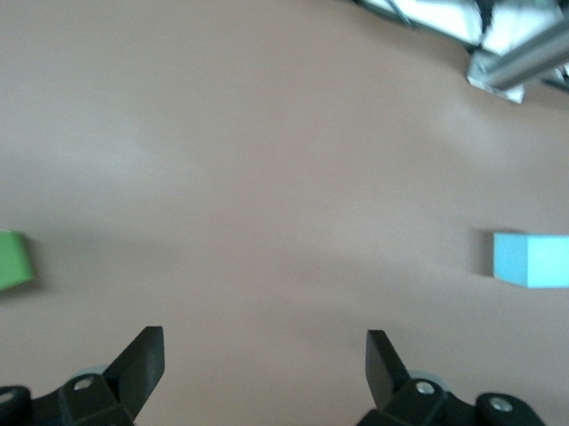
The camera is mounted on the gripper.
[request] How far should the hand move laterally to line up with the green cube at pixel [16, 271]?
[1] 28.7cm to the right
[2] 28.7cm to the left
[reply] [2] 28.7cm to the left
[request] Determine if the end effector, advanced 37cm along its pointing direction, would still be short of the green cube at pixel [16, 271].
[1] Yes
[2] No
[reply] [2] No
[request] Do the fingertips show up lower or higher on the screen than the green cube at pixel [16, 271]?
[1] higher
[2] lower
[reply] [2] lower
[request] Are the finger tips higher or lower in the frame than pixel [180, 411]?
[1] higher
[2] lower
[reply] [1] higher
